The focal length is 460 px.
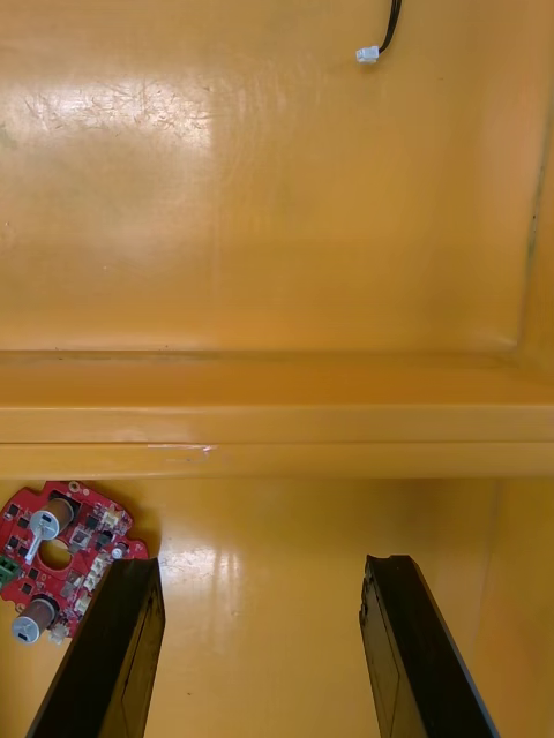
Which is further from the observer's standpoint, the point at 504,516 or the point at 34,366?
the point at 504,516

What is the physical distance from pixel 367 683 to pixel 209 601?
0.384 ft

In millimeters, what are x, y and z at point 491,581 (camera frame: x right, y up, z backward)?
(129, -129, -258)

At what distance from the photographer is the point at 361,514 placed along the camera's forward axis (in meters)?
0.252

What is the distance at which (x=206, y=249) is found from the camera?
21.5 centimetres

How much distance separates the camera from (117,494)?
0.799 ft

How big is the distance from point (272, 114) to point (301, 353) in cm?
11.0

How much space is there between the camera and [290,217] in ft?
0.696

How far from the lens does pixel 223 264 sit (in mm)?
217

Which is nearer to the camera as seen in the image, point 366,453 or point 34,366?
point 366,453

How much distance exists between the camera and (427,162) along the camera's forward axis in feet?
0.681

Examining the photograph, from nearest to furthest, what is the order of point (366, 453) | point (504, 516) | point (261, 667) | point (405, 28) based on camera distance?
point (366, 453)
point (405, 28)
point (504, 516)
point (261, 667)

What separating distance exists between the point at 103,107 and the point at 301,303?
0.125 metres

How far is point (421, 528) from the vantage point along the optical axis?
0.255 metres

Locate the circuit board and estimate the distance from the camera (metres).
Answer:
[62, 560], 0.248 metres

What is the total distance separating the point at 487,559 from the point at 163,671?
20.6cm

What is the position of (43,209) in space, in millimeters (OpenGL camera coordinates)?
(-103, 69, -208)

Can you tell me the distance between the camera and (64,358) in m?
0.222
